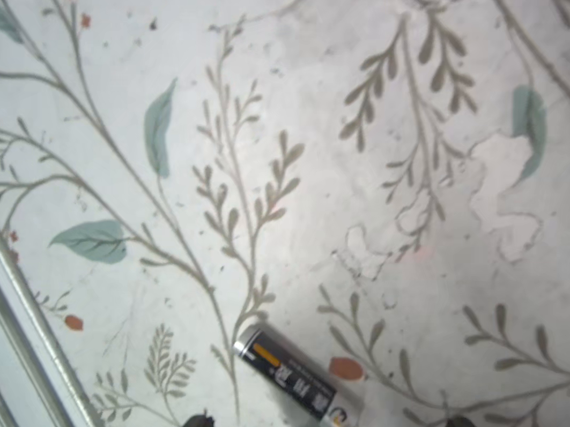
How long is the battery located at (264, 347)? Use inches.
~1.8 in
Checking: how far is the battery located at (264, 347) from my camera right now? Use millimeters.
~113 mm
